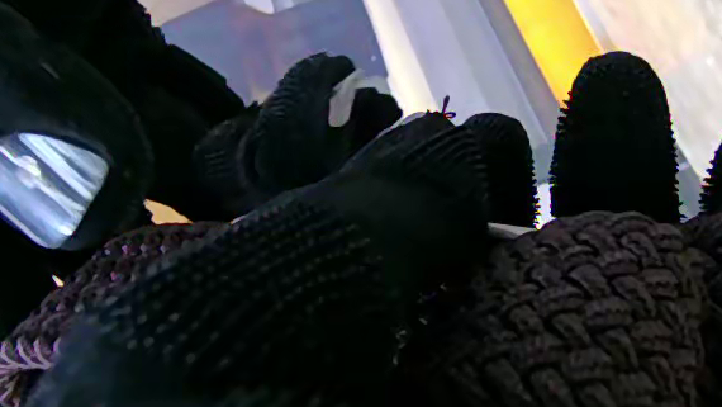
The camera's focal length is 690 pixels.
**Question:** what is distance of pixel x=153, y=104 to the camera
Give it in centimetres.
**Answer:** 18.0cm

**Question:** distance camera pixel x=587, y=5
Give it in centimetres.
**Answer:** 54.1cm

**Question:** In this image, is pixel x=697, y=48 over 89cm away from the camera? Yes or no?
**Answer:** no

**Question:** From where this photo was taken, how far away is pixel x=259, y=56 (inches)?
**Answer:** 24.0in

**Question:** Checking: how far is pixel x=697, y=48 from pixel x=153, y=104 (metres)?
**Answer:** 0.304m

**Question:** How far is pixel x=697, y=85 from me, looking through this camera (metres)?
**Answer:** 0.388m

